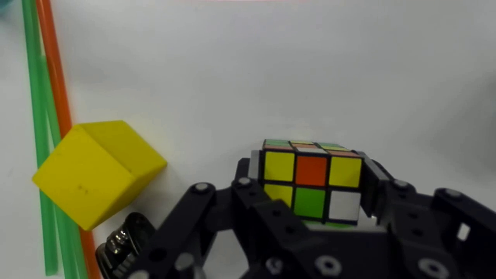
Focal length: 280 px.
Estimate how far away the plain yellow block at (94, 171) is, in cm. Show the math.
Real span ≈ 7.1 cm
Edge pixels: (60, 208), (134, 130)
Apparent span = √((134 − 60)² + (208 − 130)²) = 108 px
Distance = focal length × real span ÷ apparent span = 280 × 7.1 ÷ 108 = 18.4 cm
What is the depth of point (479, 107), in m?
0.20
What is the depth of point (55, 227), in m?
0.24
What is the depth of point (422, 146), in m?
0.21
